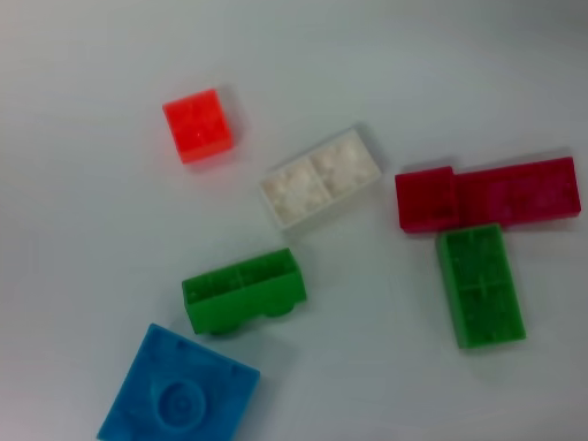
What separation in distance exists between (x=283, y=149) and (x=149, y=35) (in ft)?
0.18

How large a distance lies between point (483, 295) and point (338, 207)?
0.157ft

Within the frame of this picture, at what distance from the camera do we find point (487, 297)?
193mm

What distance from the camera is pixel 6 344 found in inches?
7.64

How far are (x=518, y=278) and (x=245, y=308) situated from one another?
80 millimetres

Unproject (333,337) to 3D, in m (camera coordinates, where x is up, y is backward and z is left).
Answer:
(-0.033, -0.199, -0.011)

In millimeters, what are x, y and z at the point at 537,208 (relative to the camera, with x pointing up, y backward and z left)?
(3, -200, -69)

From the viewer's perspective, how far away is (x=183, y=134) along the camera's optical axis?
0.20 metres

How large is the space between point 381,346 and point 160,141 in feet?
0.29

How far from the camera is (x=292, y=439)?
0.19 metres

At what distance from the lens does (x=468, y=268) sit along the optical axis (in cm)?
19.5

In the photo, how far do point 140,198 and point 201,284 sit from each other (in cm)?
3.5

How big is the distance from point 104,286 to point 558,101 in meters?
0.15

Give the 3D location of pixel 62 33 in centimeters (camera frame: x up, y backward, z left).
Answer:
(5.8, -21.6, 7.1)

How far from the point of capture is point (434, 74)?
0.22 metres

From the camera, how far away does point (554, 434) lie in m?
0.20

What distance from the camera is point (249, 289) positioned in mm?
186

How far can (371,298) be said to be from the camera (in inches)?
7.93
